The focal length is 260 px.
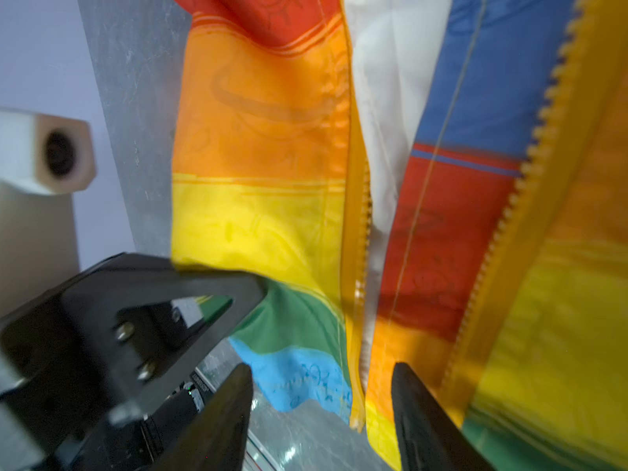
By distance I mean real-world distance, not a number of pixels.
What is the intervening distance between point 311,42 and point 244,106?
0.034 m

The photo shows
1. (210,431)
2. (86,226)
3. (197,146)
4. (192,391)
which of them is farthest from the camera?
(86,226)

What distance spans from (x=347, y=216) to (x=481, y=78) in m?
0.053

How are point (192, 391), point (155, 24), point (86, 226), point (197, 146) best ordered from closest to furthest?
point (197, 146) < point (155, 24) < point (192, 391) < point (86, 226)

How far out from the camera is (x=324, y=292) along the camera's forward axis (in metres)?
0.110

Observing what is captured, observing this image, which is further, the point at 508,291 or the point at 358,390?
the point at 358,390

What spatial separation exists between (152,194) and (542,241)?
0.413 m

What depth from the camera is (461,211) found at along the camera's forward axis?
7.3cm

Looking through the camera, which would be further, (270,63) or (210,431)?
(270,63)

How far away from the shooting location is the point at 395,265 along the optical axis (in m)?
0.089

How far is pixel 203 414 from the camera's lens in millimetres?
75

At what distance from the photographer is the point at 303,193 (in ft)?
0.335

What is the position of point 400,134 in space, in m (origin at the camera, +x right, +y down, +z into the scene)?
(0.026, -0.029, 0.079)

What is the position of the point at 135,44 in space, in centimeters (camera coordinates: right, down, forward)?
(-19.2, -19.3, 28.4)

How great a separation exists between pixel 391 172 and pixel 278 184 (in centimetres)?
4.4

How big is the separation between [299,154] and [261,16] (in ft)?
0.181

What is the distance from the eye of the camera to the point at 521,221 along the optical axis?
0.208 ft

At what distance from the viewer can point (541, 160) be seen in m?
0.058

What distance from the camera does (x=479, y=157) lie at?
66 mm

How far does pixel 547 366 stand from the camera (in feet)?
0.225

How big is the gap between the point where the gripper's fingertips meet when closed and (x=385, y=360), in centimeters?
2.9

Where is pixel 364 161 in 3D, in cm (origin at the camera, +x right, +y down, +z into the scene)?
(1.7, -2.4, 8.9)

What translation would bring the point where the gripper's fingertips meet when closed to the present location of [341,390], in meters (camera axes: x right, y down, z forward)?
(0.013, 0.027, 0.043)

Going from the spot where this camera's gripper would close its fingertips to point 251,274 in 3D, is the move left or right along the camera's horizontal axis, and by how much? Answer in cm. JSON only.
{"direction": "left", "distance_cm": 3.2}

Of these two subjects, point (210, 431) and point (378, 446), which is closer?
point (210, 431)

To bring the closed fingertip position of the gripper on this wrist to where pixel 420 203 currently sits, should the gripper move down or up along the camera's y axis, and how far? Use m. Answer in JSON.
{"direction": "up", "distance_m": 0.057}
